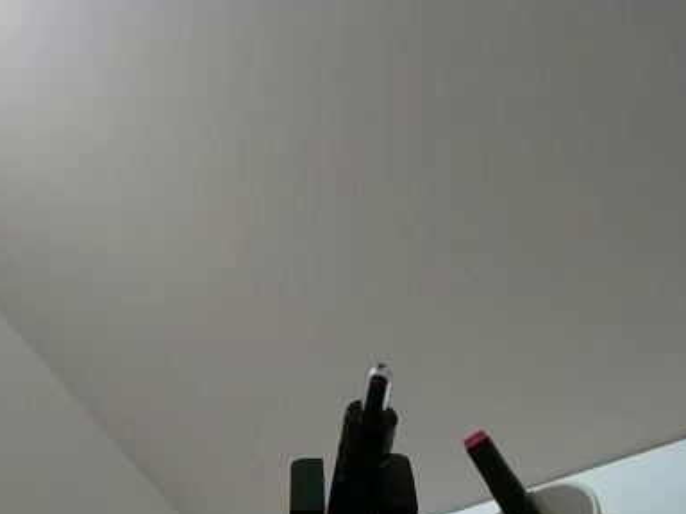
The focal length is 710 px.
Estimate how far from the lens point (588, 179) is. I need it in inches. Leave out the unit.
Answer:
18.4
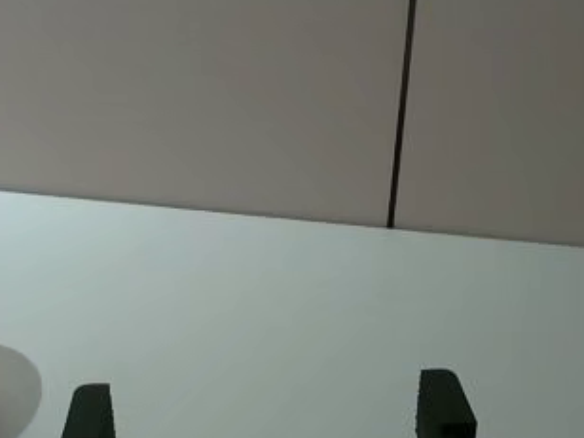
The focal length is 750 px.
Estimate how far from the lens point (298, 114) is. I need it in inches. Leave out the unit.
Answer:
19.7
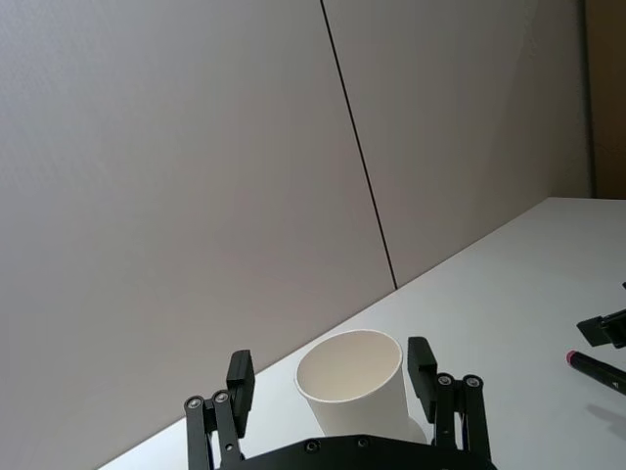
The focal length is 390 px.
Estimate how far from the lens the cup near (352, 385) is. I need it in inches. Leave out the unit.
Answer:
13.8
